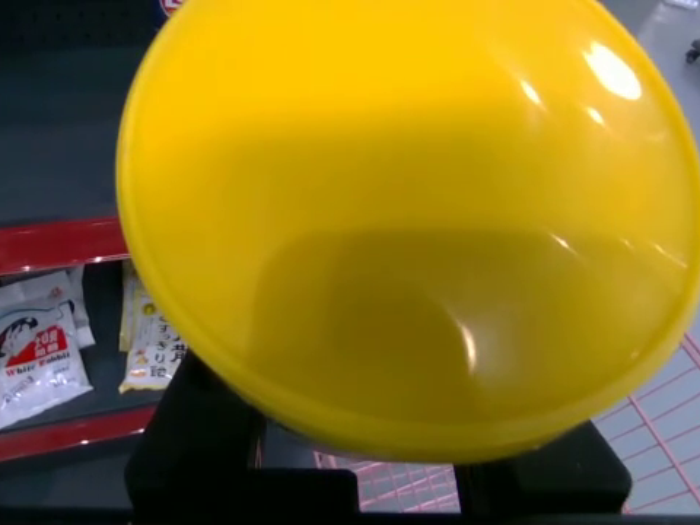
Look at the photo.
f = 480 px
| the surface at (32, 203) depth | 37.9 cm. |
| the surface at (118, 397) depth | 68.7 cm. |
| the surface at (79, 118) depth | 45.7 cm. |
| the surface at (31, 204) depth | 37.8 cm. |
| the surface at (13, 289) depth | 70.8 cm. |
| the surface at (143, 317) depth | 73.7 cm. |
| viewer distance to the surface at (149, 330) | 72.6 cm. |
